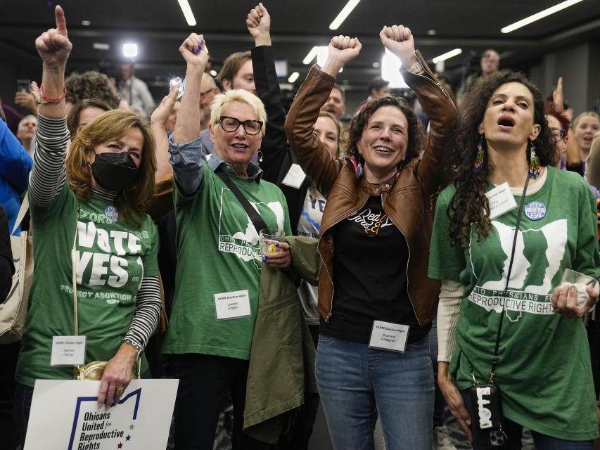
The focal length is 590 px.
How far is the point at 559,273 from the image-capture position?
65.4 inches

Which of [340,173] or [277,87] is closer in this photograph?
[340,173]

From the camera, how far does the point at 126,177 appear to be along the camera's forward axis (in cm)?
198

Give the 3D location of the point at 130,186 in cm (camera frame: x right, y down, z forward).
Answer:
(-59, -13, 206)

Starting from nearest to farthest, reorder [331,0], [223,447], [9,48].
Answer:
1. [223,447]
2. [331,0]
3. [9,48]

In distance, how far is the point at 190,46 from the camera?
7.14ft

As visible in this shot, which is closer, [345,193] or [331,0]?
[345,193]

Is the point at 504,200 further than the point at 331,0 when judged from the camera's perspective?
No

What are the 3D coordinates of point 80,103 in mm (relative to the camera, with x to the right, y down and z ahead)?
(-1002, -554, 2710)

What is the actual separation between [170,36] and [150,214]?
11705 mm

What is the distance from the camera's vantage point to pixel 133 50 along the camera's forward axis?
411 inches

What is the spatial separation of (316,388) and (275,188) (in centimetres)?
81

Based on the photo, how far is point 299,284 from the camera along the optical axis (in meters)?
2.41

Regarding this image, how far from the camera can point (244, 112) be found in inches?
89.9

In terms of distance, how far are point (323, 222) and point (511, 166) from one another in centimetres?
65

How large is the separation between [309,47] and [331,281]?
12.8 metres

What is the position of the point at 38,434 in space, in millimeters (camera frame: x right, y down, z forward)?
(-739, 593, 1675)

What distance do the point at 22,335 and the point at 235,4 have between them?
960 cm

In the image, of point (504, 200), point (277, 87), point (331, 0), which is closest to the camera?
point (504, 200)

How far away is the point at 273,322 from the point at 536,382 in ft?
2.99

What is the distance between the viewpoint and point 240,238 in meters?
2.18

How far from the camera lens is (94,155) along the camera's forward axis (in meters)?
1.97

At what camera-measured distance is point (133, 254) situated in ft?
6.45
